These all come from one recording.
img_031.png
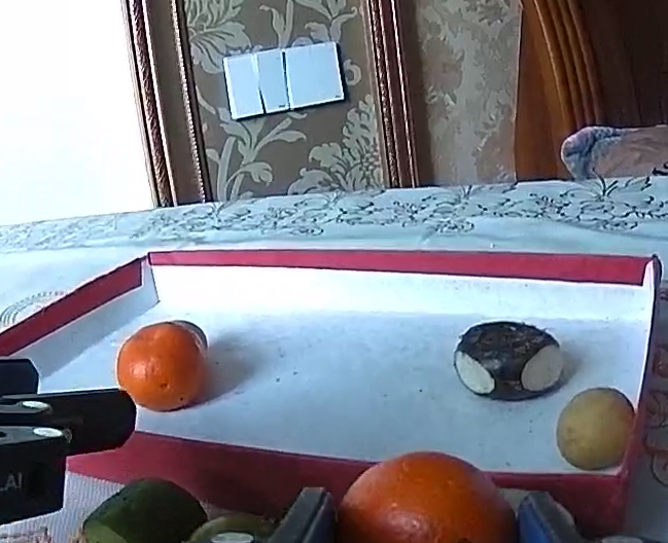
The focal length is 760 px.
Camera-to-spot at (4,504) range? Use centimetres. 15.2 cm
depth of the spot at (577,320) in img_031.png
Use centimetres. 37.2 cm
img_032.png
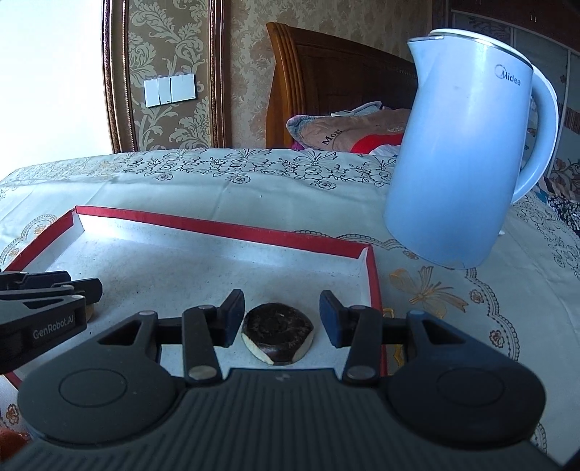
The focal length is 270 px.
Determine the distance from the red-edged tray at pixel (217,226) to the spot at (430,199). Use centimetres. 20.1 cm
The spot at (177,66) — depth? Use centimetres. 71.0 cm
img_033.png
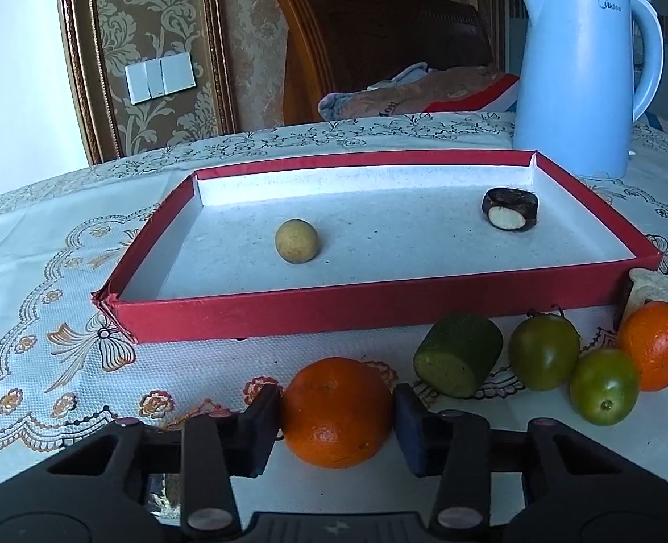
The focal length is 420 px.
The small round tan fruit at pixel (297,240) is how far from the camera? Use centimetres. 26.3 cm
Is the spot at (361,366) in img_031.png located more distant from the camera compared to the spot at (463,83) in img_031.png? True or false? false
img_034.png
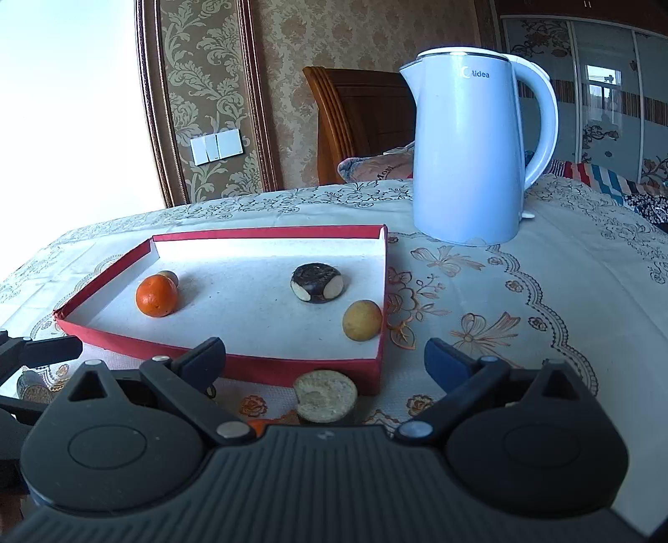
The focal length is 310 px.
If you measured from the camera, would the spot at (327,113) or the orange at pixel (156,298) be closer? the orange at pixel (156,298)
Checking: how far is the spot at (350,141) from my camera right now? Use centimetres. 116.9 cm
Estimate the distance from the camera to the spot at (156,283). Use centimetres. 26.8 cm
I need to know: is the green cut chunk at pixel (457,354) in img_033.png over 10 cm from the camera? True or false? true
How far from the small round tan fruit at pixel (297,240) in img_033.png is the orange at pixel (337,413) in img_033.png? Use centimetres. 14.9 cm
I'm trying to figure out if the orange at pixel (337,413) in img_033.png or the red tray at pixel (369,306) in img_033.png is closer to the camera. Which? the orange
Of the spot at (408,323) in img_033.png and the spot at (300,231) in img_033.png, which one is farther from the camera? the spot at (300,231) in img_033.png
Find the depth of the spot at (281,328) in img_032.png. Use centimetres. 15.5 cm
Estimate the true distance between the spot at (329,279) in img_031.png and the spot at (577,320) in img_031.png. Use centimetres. 14.2 cm
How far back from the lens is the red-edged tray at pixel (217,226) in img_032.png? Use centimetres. 22.8 cm
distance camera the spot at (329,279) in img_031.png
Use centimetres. 43.7 cm
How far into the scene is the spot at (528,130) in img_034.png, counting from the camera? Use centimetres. 264.8 cm
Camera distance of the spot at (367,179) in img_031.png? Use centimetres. 118.8 cm
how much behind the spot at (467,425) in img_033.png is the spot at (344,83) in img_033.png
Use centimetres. 113.3 cm
